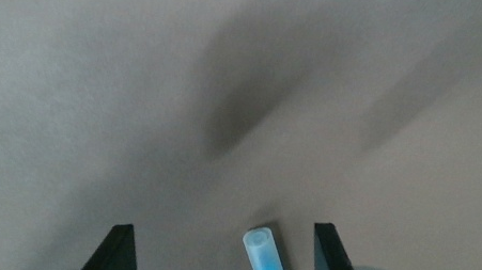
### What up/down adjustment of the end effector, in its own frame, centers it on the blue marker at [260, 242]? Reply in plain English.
The blue marker at [260, 242] is 0.025 metres down.

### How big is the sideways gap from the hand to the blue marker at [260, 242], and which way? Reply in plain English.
Estimate: 0.016 metres to the right.

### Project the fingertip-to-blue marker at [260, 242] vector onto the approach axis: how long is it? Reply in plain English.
0.045 metres in the pointing direction.

